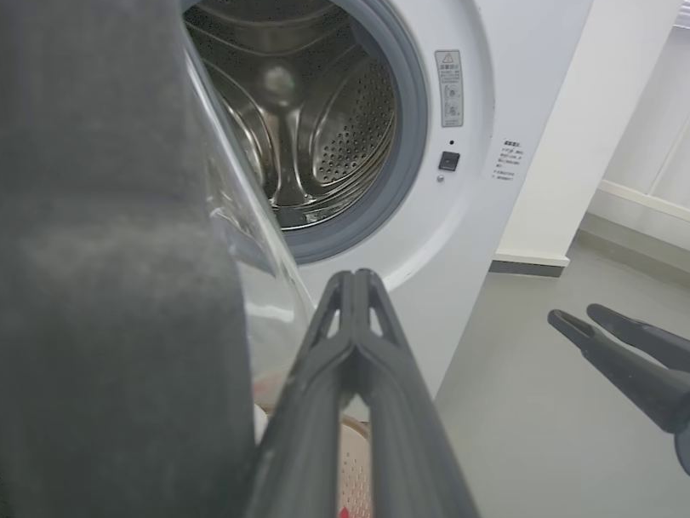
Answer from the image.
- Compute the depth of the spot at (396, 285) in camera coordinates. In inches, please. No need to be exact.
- 22 in
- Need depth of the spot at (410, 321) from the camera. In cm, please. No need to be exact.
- 59 cm
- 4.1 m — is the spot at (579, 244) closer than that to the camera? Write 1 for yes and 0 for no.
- 1
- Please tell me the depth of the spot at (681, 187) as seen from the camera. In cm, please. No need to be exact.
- 157 cm
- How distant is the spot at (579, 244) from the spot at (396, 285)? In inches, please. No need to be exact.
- 56 in
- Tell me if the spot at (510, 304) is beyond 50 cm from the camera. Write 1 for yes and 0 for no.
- 1
